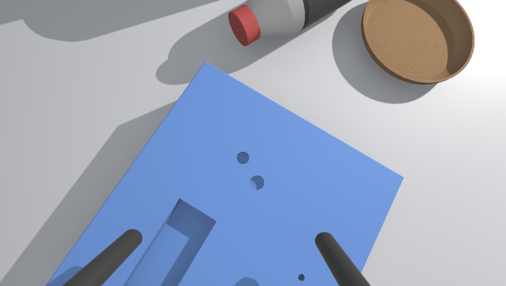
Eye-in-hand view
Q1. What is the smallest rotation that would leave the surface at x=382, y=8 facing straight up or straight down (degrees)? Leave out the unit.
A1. 0

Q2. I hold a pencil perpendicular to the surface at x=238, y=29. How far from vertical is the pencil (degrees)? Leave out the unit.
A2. 90

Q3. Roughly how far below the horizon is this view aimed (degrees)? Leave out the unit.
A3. 78

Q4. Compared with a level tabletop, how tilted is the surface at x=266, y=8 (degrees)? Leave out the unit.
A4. 35

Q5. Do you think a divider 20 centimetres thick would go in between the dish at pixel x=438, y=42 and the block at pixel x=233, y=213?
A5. No.

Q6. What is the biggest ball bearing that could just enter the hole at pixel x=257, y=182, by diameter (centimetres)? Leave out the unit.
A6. 1

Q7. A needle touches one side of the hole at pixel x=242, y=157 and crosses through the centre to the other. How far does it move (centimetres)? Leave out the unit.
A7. 1

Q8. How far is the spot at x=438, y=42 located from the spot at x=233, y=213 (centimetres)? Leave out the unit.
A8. 26

